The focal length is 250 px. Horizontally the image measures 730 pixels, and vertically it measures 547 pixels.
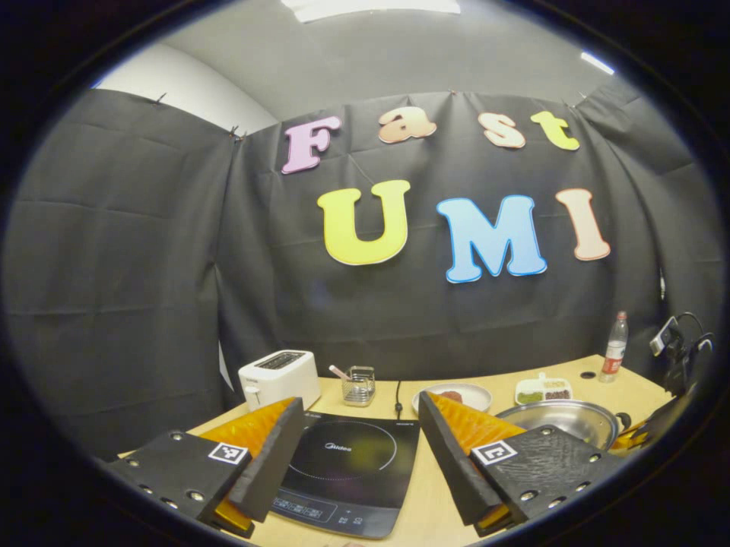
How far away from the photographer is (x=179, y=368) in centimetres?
65.5

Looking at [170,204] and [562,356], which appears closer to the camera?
[562,356]

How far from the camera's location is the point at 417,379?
2.553ft

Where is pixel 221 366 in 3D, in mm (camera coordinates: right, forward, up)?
(-653, 893, -479)

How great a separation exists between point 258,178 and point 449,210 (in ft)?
2.90

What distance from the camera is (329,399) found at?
25.81 inches

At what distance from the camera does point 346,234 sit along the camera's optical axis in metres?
0.87

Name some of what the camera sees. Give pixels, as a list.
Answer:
- cooktop (347, 471)
- pot (560, 422)

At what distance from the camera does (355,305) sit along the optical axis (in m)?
0.84

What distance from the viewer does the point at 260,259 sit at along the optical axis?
936 millimetres

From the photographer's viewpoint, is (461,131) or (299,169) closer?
(461,131)

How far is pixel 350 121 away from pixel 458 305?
1.05m

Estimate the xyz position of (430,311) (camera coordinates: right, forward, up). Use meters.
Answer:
(0.219, 0.789, -0.143)

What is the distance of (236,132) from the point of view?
1.20 meters

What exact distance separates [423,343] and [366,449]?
506 millimetres

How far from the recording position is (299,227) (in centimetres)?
92.0

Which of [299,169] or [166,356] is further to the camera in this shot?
[299,169]

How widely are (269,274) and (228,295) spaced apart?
23.1cm
